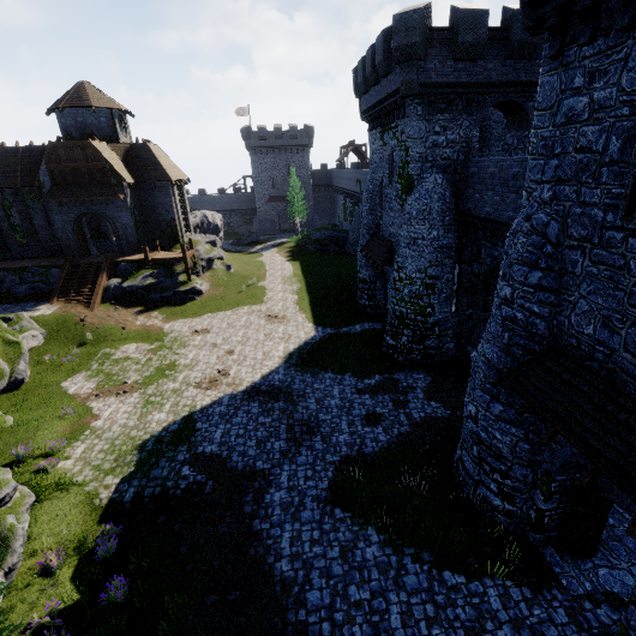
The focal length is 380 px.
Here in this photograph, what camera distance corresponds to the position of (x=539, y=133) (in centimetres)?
970

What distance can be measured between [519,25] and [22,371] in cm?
3022

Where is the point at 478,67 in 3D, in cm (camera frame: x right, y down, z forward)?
(760, -1177, 1803)

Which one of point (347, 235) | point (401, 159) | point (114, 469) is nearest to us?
point (114, 469)

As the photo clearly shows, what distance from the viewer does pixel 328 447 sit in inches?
634

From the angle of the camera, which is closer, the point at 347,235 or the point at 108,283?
the point at 108,283

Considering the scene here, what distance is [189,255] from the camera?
3409 cm

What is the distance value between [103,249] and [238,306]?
64.9ft

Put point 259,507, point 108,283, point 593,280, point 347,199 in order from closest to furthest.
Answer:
point 593,280, point 259,507, point 108,283, point 347,199

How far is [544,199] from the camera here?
9.54 m

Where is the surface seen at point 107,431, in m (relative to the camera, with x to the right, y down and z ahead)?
(-9.33, 5.09, 17.65)

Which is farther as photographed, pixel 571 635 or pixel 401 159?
pixel 401 159

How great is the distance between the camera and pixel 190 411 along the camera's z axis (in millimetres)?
18696

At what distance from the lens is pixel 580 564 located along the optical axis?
10474 millimetres

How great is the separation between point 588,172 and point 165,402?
62.9 feet

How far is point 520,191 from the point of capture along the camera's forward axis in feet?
49.5

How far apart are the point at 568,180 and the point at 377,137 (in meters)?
19.1

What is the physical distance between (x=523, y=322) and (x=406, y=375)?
1141cm

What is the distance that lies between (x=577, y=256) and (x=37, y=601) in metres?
16.2

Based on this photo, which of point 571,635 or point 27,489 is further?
point 27,489

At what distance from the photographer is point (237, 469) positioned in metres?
15.1

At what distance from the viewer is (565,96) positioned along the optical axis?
8.70 meters

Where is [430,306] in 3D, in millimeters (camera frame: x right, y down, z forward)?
(6327, -611, 21133)
